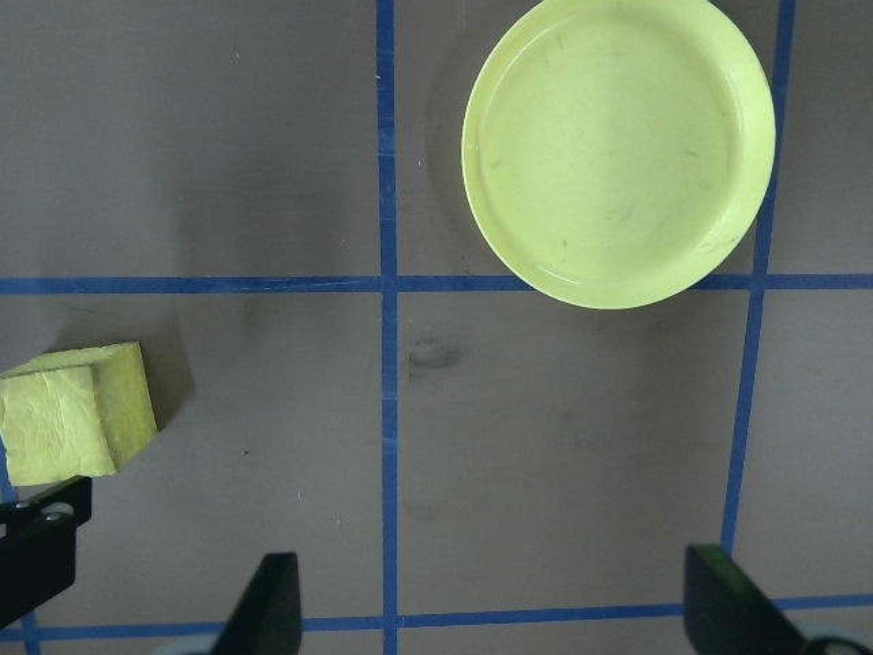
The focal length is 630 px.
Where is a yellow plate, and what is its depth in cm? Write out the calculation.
Pixel: (619, 133)
Edge pixels: (463, 154), (772, 154)
Span in the image = 772 − 463 = 309 px
Real span ≈ 18.6 cm
Depth = focal length × real span / span in the image = 630 × 18.6 / 309 = 37.9 cm
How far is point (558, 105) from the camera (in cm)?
37.5
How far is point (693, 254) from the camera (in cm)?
39.4
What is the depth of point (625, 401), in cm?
42.3
